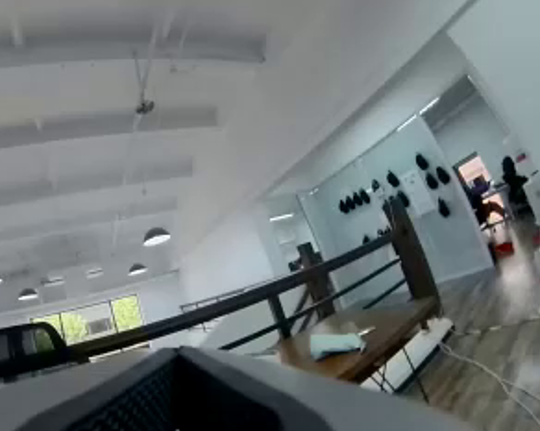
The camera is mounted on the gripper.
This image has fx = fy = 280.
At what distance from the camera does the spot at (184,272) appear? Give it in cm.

729.5 centimetres

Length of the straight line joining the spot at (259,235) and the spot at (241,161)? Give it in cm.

126.4 centimetres

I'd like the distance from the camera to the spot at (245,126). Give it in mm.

4019 millimetres

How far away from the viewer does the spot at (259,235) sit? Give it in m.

4.675 metres

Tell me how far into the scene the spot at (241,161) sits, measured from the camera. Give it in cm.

425.8 centimetres

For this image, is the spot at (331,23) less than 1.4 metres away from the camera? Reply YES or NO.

NO

